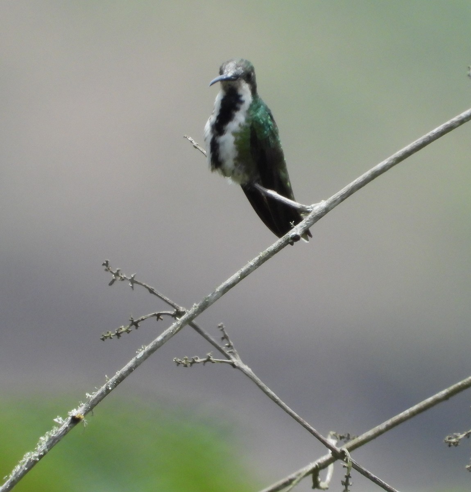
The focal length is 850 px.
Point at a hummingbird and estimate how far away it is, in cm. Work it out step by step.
Location: (250, 146)
Edge pixels: (220, 65), (291, 242)
Apparent size = √((291 − 220)² + (242 − 65)²) = 191 px
Actual size ≈ 8.6 cm
Distance = focal length × actual size / apparent size = 850 × 8.6 / 191 = 38.3 cm
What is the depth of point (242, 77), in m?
0.372
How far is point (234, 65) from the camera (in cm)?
37.0
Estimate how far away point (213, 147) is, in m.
0.387
